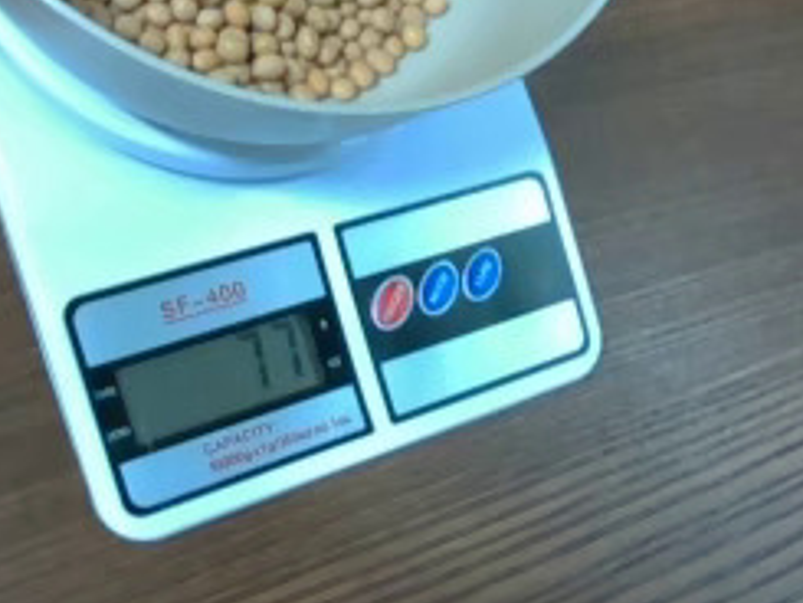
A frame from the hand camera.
(1) Kindly provide the distance between the display at (x=208, y=381) and the scale at (x=309, y=299). Answer in cm. Leave out the unit.
Solution: 3.4
(2) What's your best estimate of how long the display at (x=208, y=381) is? Answer in cm. Leave out the unit.
Solution: 5.1
(3) Do you know how wide the display at (x=208, y=381) is? Answer in cm. Leave out the unit.
Solution: 2.1
